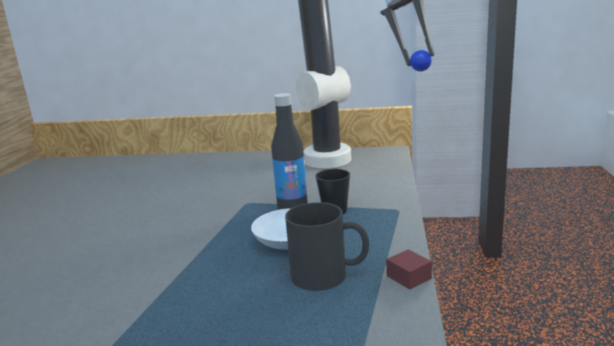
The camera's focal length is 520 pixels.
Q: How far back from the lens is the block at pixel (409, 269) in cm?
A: 72.3
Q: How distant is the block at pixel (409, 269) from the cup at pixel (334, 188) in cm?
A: 26.4
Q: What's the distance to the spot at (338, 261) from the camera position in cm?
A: 74.1
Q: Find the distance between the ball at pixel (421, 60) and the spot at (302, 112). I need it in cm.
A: 47.3
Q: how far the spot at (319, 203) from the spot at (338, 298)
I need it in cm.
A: 14.5
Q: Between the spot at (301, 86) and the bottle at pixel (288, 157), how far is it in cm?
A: 31.6
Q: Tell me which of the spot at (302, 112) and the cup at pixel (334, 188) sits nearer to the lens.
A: cup at pixel (334, 188)
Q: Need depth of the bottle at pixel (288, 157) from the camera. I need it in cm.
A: 93.6
